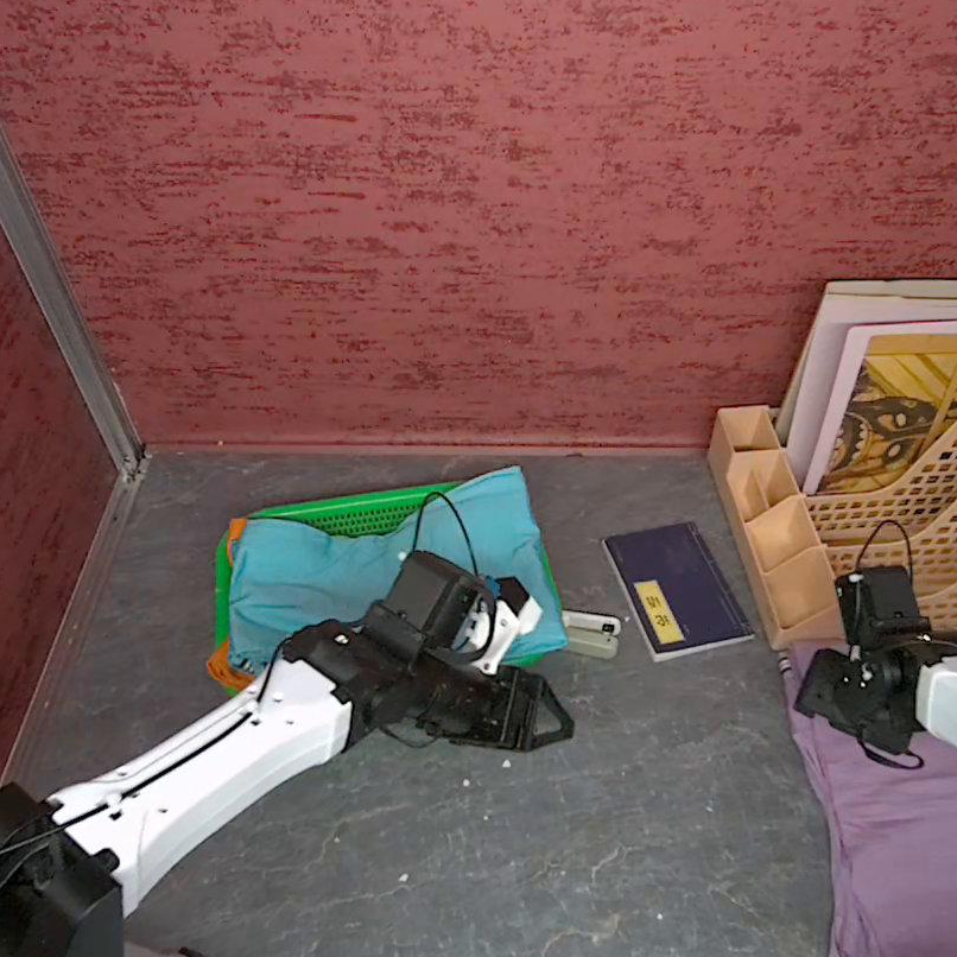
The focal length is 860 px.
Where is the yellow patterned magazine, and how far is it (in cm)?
(906, 392), 99.5 cm
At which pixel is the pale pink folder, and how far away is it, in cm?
(855, 314), 99.4 cm
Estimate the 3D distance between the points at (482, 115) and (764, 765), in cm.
75.5
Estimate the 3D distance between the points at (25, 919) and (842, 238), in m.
1.011
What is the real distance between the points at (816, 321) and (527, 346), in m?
0.354
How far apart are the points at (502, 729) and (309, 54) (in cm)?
67.5
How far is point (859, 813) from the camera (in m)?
0.884
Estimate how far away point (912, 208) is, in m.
0.978
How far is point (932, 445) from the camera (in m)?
1.019
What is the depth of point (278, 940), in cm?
82.2
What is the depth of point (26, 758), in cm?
98.1
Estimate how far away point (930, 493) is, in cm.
107.5
